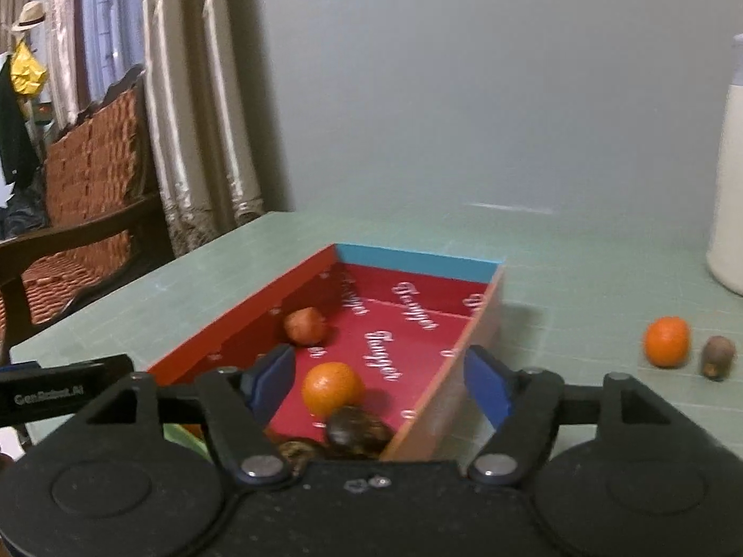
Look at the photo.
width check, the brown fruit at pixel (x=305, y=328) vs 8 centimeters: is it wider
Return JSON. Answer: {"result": false}
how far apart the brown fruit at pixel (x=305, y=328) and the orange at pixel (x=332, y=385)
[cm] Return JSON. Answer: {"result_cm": 9}
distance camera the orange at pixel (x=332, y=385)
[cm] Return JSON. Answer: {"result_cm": 23}
